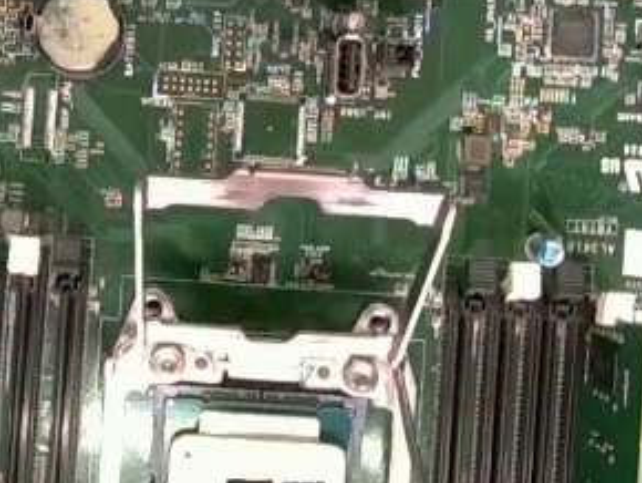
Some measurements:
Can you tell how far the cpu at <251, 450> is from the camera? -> The cpu at <251, 450> sits about 0.212 m away.
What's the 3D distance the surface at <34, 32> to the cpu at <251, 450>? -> They're about 0.112 m apart.
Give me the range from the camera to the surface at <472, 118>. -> Looks like 0.222 m.
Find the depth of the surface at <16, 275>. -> About 0.198 m.
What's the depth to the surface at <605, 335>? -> Maybe 0.212 m.
